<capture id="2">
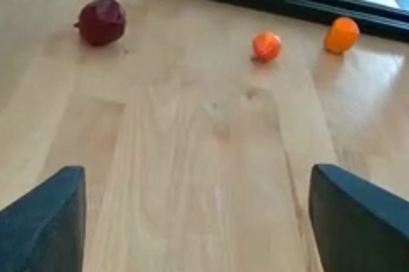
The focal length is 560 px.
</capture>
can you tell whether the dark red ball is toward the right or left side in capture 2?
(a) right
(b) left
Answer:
b
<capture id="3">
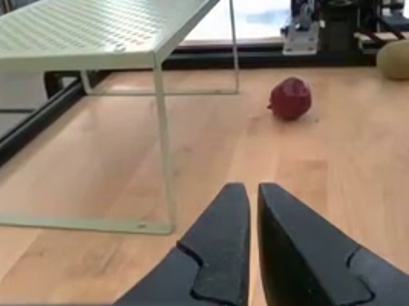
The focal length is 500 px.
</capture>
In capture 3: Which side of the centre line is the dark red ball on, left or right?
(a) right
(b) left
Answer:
a
